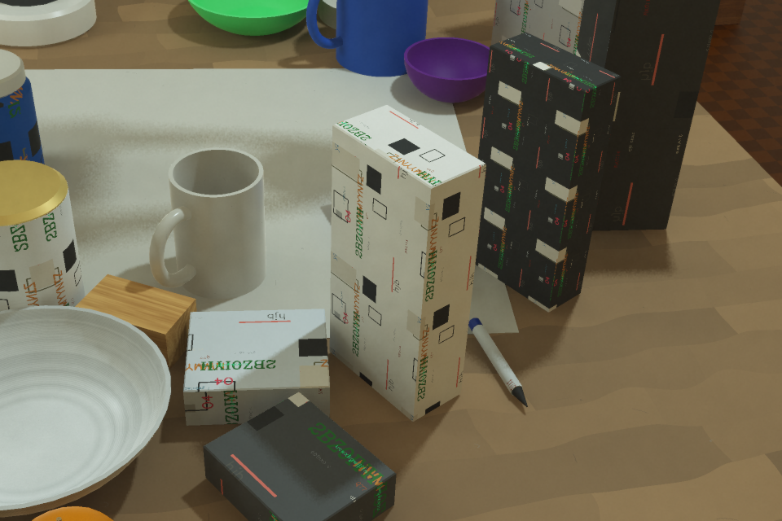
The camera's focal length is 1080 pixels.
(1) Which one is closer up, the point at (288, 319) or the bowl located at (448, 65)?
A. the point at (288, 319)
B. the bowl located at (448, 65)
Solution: A
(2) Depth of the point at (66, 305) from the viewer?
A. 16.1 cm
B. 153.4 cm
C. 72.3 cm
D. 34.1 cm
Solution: C
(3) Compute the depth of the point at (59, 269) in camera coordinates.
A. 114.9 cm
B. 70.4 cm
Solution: B
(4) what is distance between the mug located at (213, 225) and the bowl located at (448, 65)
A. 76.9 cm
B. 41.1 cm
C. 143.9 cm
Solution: B
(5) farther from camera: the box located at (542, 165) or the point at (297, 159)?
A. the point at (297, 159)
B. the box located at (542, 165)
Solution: A
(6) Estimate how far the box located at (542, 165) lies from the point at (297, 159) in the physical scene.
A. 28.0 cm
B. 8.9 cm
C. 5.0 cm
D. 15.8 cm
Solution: A
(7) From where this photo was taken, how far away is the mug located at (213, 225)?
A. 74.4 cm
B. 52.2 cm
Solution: A
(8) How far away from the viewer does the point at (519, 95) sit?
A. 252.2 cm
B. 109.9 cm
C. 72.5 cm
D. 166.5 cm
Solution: C
